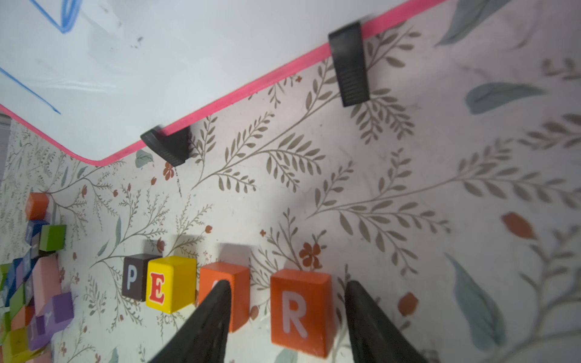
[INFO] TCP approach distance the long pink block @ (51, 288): 4 in
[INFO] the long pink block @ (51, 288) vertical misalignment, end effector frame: Down 5 in
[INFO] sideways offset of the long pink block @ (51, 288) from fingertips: Left 12 in
